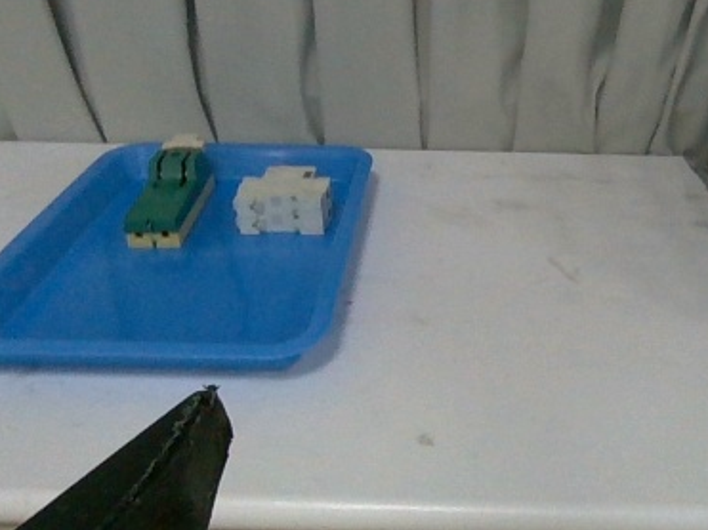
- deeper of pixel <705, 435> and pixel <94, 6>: Pixel <94, 6>
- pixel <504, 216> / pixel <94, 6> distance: 41.9 cm
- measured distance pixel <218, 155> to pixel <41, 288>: 21.9 cm
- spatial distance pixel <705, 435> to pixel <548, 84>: 37.9 cm
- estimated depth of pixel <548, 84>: 69.8 cm
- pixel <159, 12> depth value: 71.6 cm
